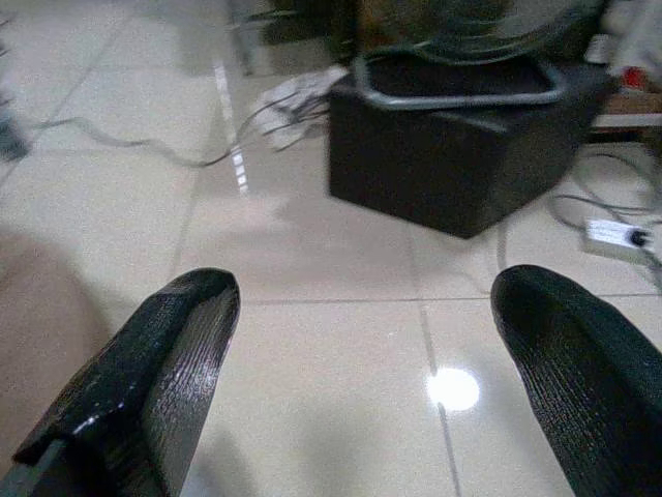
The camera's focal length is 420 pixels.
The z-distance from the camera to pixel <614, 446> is 63 millimeters.
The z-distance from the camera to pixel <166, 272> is 972 millimeters.
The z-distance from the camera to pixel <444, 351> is 859 millimeters.
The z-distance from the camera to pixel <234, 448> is 747 millimeters.
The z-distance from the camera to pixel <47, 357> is 452 millimeters.
